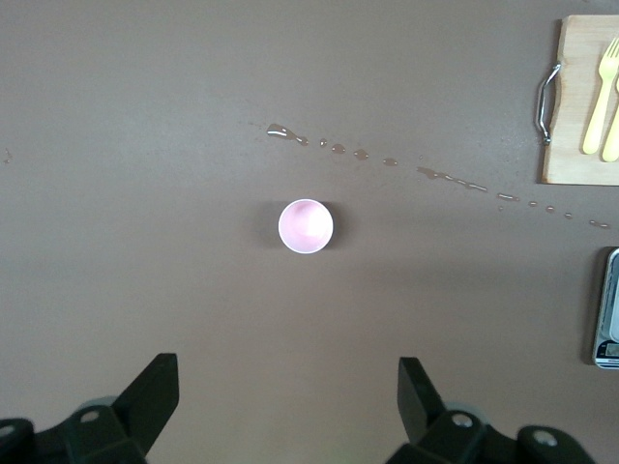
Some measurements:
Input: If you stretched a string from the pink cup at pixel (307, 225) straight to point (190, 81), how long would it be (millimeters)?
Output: Just about 290mm.
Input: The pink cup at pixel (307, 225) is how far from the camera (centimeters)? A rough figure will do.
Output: Close to 61cm.
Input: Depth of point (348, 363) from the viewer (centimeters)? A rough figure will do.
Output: About 65cm from the camera.
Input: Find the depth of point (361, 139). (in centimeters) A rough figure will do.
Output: Approximately 59cm.
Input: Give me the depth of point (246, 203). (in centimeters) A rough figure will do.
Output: About 61cm from the camera.
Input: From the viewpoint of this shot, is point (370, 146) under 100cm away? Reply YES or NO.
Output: YES
